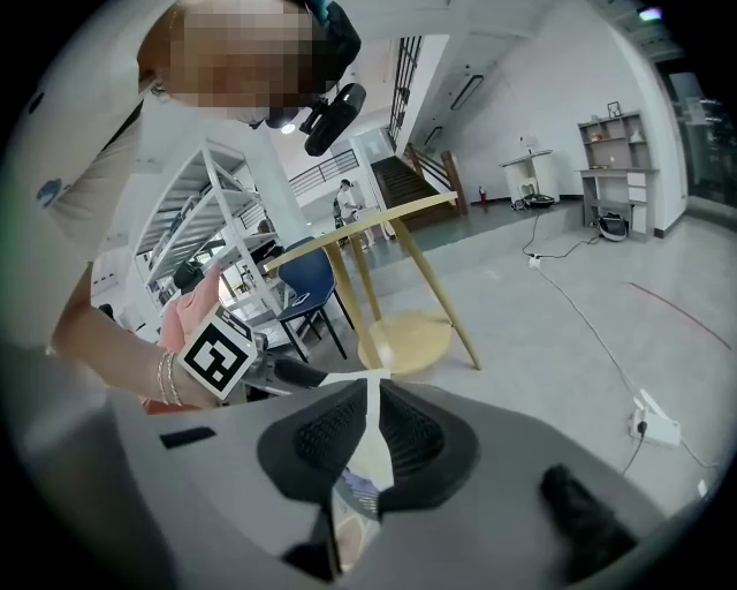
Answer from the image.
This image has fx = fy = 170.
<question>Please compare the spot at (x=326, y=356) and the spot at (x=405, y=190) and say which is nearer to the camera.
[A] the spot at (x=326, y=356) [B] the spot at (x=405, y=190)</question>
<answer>A</answer>
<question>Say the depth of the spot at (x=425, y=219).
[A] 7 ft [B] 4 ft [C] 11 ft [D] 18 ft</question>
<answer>C</answer>
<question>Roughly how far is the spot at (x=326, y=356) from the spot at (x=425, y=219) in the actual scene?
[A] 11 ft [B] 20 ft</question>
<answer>A</answer>
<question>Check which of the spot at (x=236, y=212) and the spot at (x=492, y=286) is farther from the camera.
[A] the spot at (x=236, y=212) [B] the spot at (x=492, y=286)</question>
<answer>A</answer>
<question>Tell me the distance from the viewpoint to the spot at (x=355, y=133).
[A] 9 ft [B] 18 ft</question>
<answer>B</answer>
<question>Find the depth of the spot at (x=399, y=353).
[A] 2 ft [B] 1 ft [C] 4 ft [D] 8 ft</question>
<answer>A</answer>
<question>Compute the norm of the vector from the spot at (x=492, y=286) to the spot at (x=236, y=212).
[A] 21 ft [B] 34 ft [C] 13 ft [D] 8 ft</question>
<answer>D</answer>
